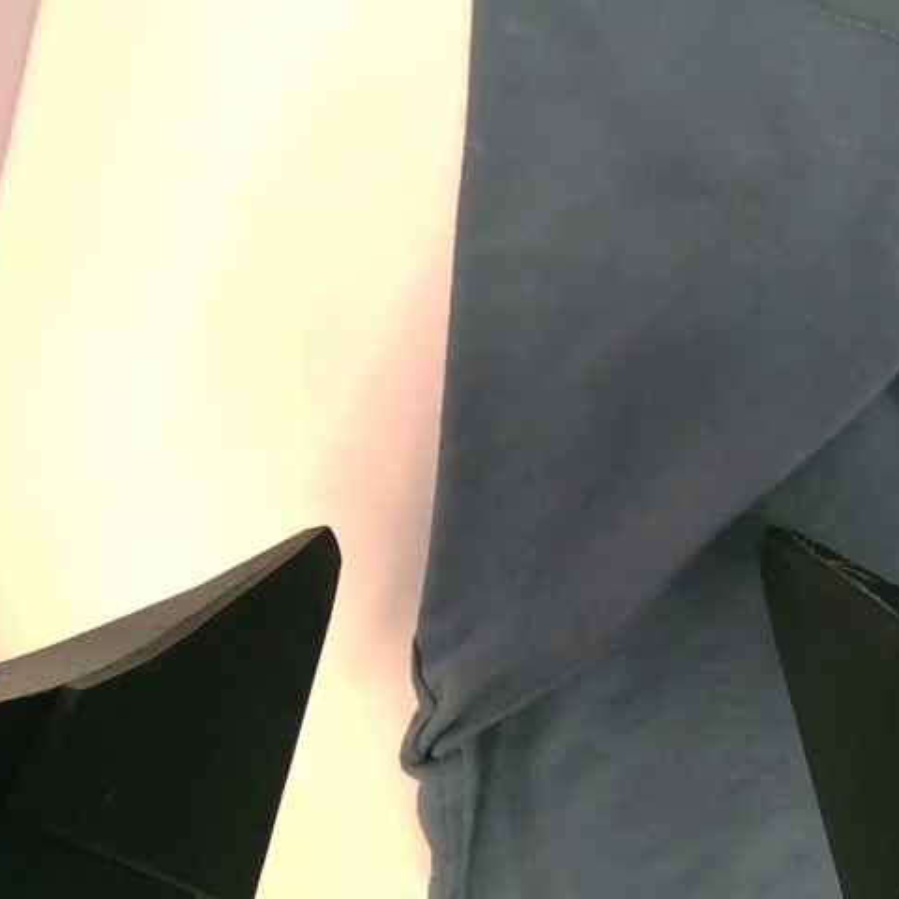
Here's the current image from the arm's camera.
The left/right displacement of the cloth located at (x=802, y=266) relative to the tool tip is 0.05 m to the right.
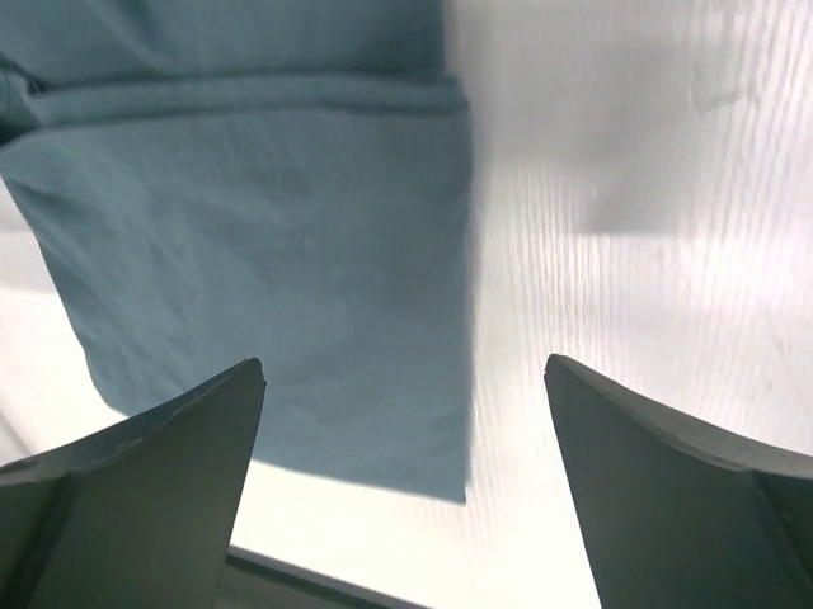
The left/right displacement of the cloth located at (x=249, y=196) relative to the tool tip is 0.07 m to the left.
